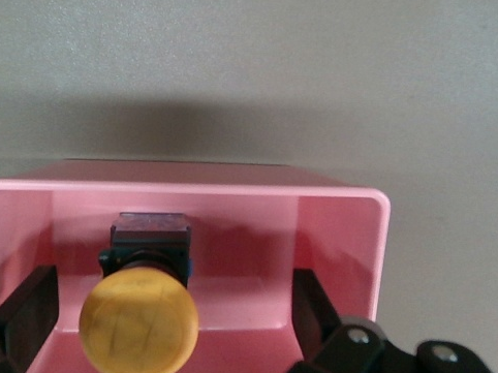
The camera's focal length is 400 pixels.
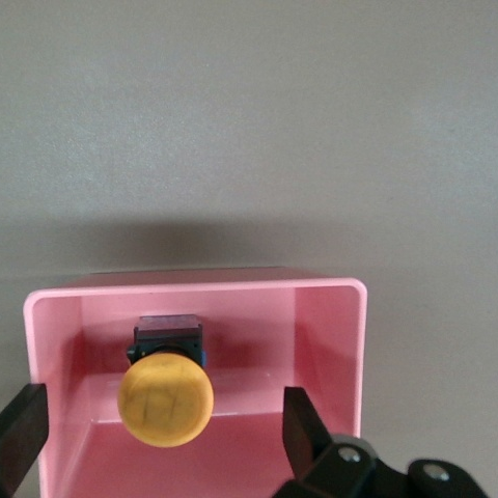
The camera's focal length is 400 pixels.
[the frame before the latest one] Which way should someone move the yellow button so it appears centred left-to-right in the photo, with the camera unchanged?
right

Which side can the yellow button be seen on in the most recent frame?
left

